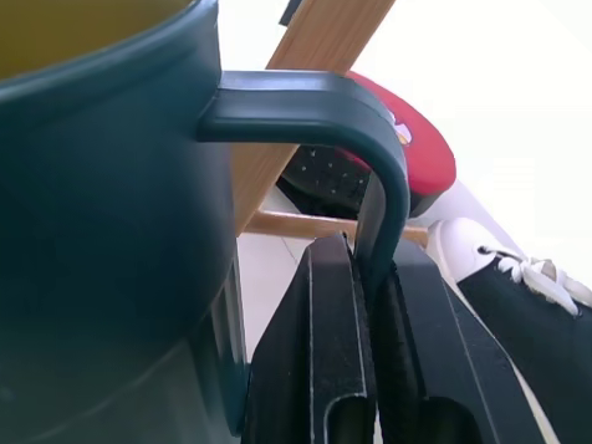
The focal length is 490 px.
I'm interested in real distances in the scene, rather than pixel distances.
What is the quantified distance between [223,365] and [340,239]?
3.3 centimetres

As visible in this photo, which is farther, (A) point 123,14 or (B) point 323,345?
(A) point 123,14

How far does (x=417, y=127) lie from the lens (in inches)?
17.87

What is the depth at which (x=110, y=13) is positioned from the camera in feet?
0.305

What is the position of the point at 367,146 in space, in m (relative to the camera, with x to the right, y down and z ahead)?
(0.009, -0.010, 0.063)

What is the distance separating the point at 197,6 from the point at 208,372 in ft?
0.195

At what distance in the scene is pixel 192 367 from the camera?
0.082 m

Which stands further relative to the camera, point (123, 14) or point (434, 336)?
point (123, 14)

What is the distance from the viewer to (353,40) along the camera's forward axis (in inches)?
5.73

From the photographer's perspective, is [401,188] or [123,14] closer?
[401,188]

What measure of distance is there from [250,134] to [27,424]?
0.165ft

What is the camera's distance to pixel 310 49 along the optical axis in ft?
0.473

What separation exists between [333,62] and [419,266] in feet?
0.304

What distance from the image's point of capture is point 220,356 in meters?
0.089

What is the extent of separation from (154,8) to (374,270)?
0.061m

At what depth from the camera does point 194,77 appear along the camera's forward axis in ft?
0.199

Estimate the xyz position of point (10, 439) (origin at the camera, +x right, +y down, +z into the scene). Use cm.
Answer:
(-4.0, 3.0, 6.7)

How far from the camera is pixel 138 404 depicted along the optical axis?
0.076 metres

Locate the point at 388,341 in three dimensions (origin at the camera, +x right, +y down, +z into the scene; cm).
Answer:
(1.3, 1.7, 6.8)

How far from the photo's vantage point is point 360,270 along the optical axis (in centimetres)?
7.7

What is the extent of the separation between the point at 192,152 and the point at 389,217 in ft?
0.093
